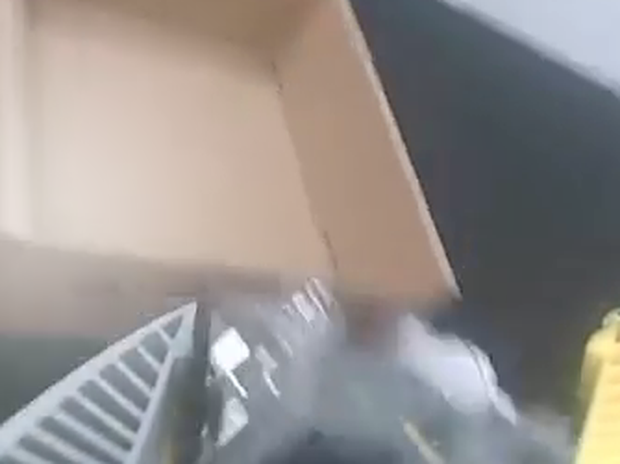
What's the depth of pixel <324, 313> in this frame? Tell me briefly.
24.8 cm, roughly.
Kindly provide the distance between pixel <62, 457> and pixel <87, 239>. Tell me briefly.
About 20.1 cm, straight-line.
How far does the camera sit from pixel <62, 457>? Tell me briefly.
Pixel <62, 457> sits about 9.4 cm away.
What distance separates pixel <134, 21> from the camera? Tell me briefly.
Estimated at 35.7 cm.
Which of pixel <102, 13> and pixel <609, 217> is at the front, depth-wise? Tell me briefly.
That's pixel <102, 13>.
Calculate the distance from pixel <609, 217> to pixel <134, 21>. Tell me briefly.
It comes to 30.6 cm.
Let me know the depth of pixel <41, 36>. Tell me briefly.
Roughly 32.4 cm from the viewpoint.
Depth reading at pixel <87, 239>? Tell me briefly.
About 28.8 cm.
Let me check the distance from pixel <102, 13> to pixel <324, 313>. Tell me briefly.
It's about 17.9 cm.
